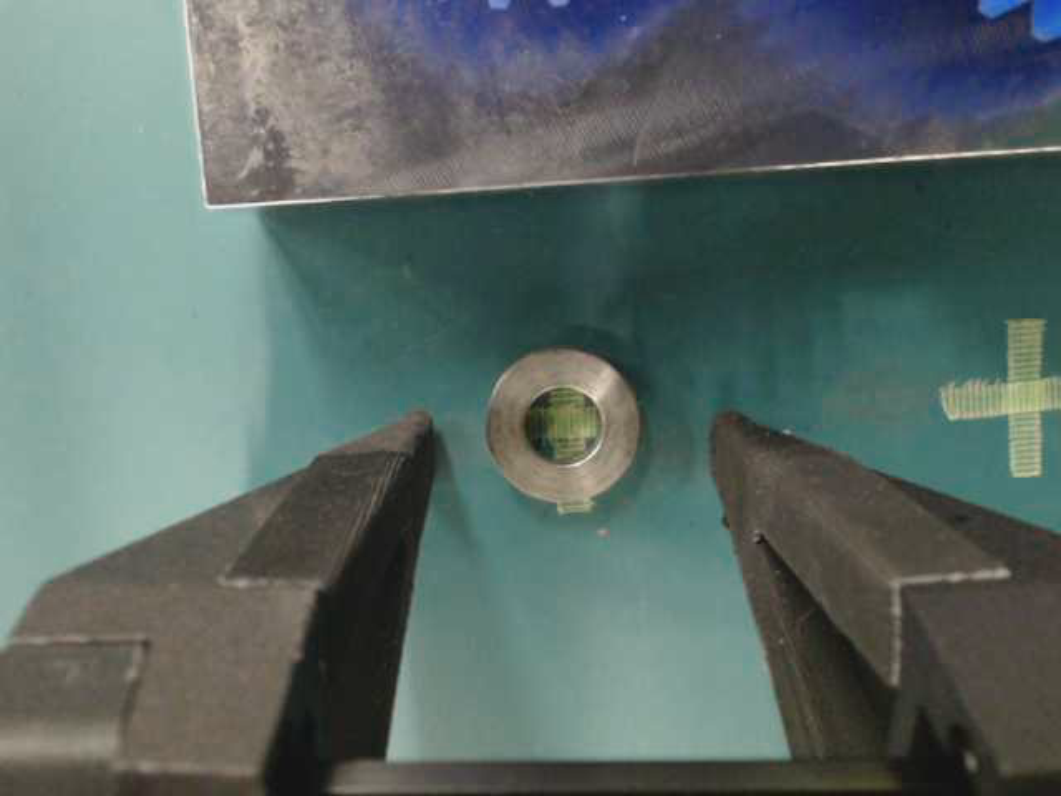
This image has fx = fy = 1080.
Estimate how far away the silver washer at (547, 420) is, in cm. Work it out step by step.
True size ≈ 2.4 cm
Opposite edges: (489, 401), (636, 450)
Size in pixels = √((636 - 489)² + (450 - 401)²) = 155 px
Distance = focal length · true size / size in pixels = 1080 · 2.4 / 155 = 16.7 cm
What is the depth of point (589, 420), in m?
0.17
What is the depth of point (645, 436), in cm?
17.0
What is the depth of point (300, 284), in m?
0.17
